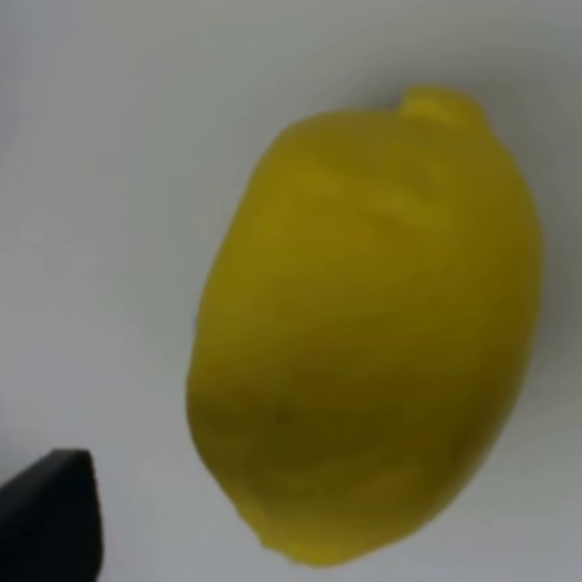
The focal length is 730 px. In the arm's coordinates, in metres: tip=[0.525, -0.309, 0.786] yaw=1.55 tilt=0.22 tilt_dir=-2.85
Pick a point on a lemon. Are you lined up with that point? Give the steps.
Lemon: at (361, 327)
Going straight down, the gripper lands at: (381, 483)
Offset right in the image ≈ -0.004 m
Offset up in the image ≈ 0.026 m
Image right, in the arm's axes = (cos(yaw), sin(yaw)) = (cos(1.55), sin(1.55)) = (0.021, 1.000)
Image up, in the arm's axes = (-sin(yaw), cos(yaw)) = (-1.000, 0.021)
Move = offset right × image right + offset up × image up = -0.004 × (0.021, 1.000) + 0.026 × (-1.000, 0.021) = (-0.026, -0.003) m
Target = tip + move = (0.525, -0.309) + (-0.026, -0.003) = (0.499, -0.312) m
Length of the move = √((-0.026)² + (-0.003)²) = 0.026 m
Lined up (within 0.02 m)? 0.026 ≥ 0.02, so no
